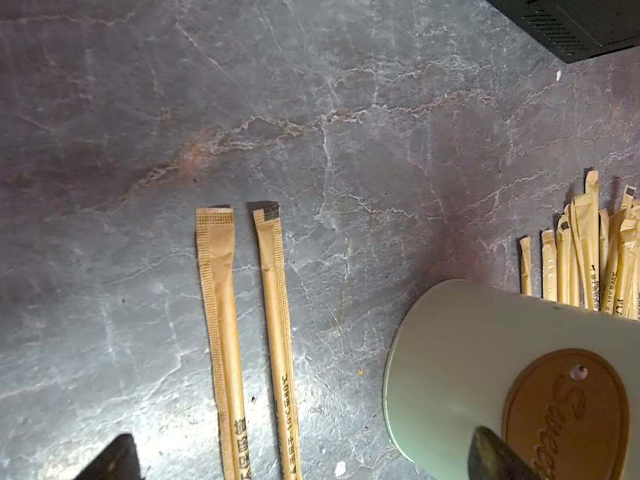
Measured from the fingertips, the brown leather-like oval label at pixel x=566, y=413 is 0.107 m away.
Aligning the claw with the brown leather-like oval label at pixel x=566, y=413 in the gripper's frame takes 0.095 m right and 0.032 m down.
